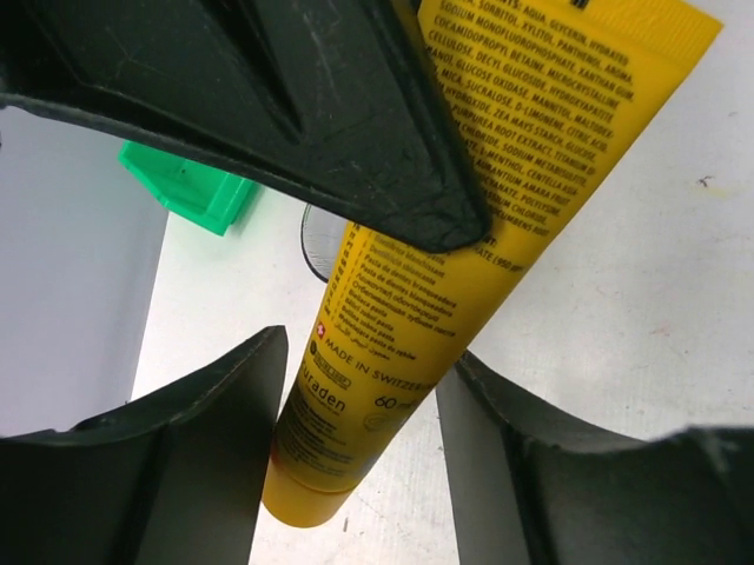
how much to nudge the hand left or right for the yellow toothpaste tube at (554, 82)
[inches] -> 1.3 right
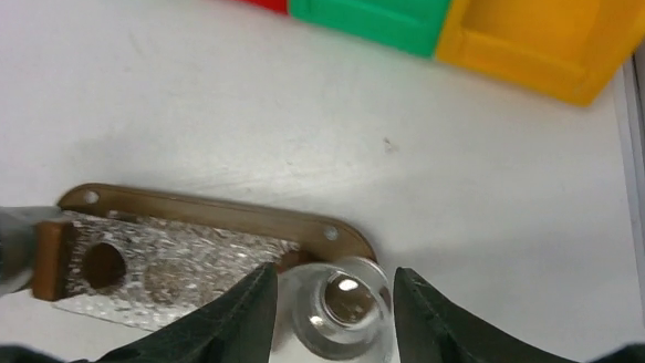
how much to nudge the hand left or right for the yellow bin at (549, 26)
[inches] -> 6.6 right
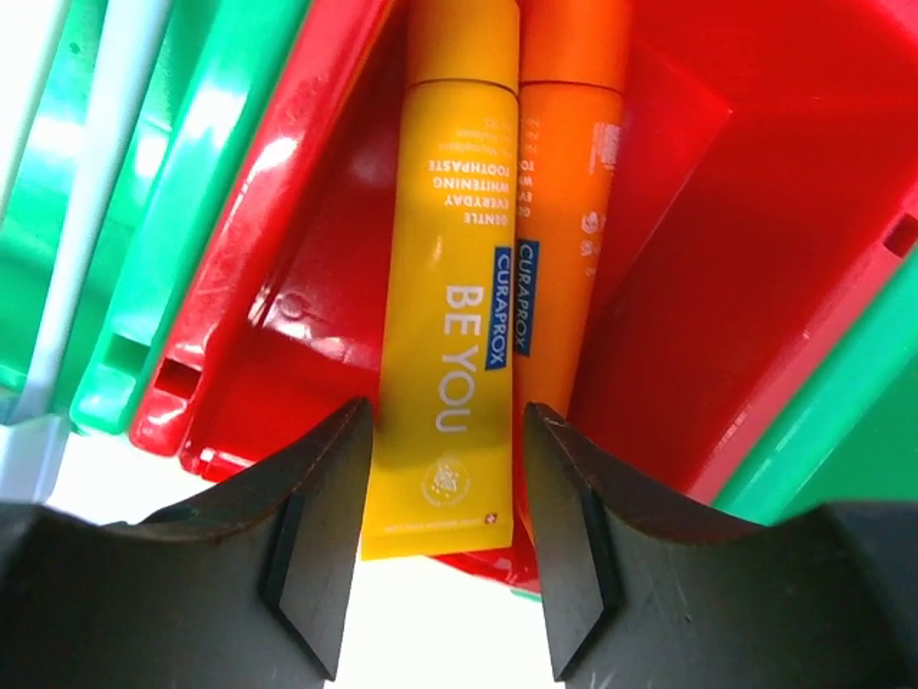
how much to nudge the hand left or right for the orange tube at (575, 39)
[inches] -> 1.2 right
